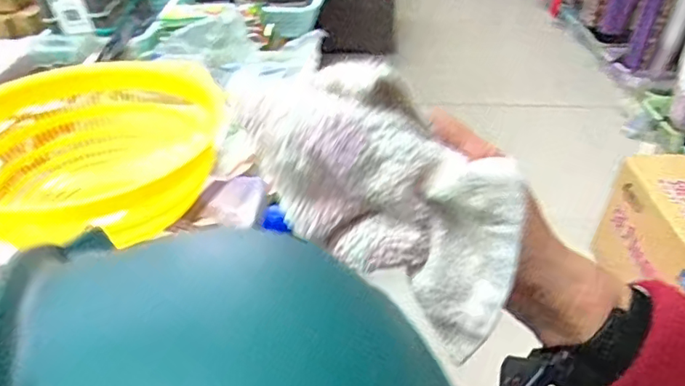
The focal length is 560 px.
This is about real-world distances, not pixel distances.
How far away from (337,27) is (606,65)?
106.6 centimetres

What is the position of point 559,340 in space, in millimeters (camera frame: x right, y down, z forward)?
(133, 90, 340)

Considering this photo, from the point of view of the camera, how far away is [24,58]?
1.003m

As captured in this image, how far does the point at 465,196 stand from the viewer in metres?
0.289

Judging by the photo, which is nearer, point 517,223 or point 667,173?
point 517,223

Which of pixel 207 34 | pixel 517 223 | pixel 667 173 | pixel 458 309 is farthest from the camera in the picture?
pixel 667 173

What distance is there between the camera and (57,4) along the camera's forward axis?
1031 mm

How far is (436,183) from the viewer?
0.964ft

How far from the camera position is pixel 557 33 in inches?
100.66

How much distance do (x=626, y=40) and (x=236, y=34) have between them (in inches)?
74.79

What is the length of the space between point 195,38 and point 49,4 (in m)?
0.312

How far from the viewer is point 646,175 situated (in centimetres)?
117.5

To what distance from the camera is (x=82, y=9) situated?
3.368ft

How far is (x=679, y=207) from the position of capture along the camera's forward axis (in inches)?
42.90

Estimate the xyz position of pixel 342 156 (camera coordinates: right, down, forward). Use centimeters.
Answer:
(0.0, -1.9, 29.3)

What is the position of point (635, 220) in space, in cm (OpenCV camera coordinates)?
(62.7, 5.8, 118.9)

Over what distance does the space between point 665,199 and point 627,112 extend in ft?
2.839

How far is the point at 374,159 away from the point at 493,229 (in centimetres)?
7.3

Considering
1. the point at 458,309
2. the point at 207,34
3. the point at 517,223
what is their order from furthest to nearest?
the point at 207,34
the point at 458,309
the point at 517,223

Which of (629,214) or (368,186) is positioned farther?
(629,214)

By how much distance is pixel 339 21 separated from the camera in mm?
2318

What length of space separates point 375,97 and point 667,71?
2016 mm

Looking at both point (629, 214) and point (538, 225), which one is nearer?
point (538, 225)
